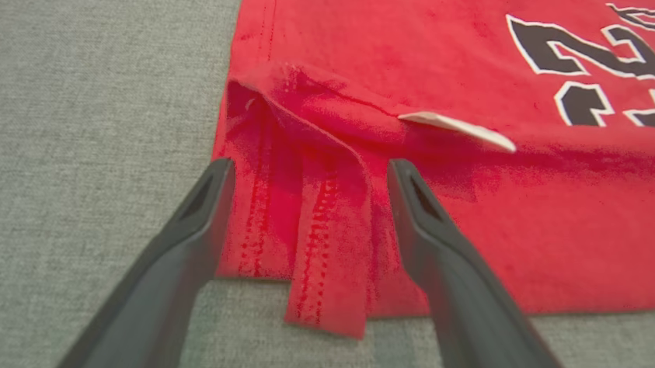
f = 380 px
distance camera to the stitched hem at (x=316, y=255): 12 cm.
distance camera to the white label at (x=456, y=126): 13 cm.
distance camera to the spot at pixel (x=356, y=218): 12 cm.
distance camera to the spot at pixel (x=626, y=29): 21 cm.
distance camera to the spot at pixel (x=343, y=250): 12 cm.
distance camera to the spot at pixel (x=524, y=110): 16 cm.
